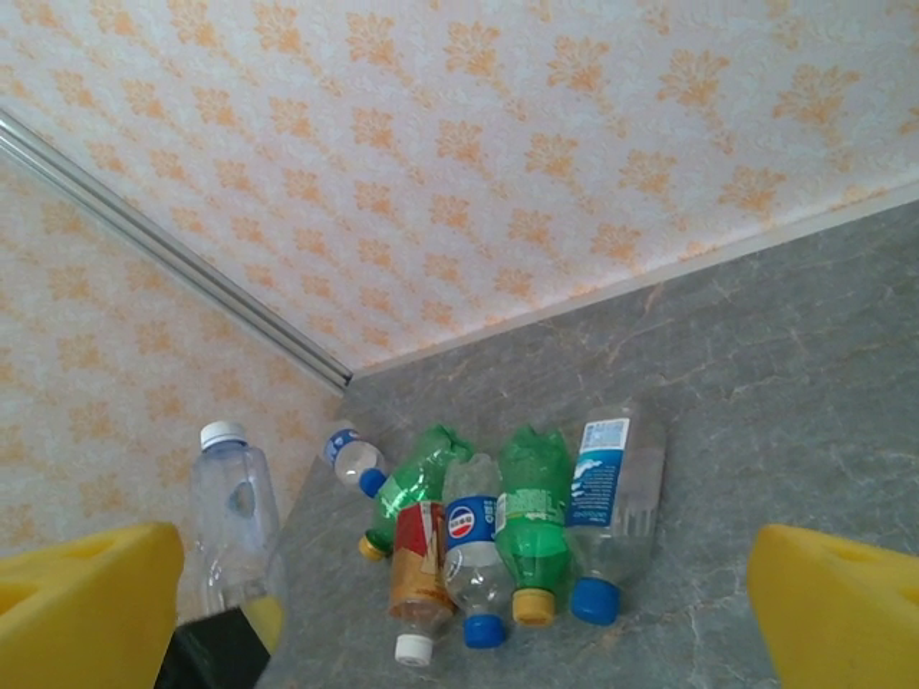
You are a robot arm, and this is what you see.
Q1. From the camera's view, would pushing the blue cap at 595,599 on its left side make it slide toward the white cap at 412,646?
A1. no

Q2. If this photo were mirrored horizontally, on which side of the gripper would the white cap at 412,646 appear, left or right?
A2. right

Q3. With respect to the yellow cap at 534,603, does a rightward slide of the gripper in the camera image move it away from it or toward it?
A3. toward it

